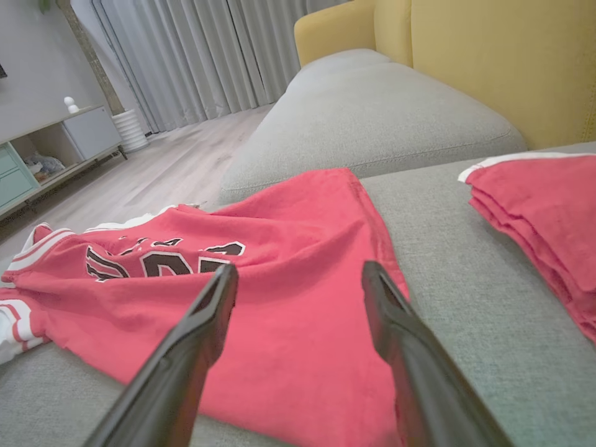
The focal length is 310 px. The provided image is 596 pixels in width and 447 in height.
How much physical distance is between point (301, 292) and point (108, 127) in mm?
3067

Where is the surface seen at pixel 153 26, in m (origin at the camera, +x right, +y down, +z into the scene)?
(-1.491, -2.035, 3.256)

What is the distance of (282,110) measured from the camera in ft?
3.109

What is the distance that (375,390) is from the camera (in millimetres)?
128

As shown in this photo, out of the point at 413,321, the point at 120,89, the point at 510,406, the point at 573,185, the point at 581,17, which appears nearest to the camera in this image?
the point at 413,321

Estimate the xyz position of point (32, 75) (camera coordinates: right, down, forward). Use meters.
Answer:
(-2.101, -1.176, 2.414)

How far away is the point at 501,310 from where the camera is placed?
15.8 centimetres

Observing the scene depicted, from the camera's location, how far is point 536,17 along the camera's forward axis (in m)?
0.473

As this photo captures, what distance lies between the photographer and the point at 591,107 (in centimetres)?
41.3

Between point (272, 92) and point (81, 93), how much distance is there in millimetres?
1840

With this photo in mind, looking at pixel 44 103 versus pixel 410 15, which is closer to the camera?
pixel 410 15

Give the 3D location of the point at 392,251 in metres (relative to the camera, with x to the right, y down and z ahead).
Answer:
(0.065, 0.019, 0.211)

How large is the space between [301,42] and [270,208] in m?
2.626

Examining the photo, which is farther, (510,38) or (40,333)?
(510,38)

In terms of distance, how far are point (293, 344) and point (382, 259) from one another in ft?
0.259

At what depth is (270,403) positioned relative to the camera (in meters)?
0.140

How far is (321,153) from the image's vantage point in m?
0.558

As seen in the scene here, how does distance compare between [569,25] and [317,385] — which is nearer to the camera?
[317,385]

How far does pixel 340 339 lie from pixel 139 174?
8.088ft

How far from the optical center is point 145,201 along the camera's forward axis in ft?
5.616

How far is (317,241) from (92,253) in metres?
0.208

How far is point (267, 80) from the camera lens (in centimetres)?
343.6

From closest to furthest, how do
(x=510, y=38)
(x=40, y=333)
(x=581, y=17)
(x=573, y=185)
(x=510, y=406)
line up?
(x=510, y=406) < (x=573, y=185) < (x=40, y=333) < (x=581, y=17) < (x=510, y=38)
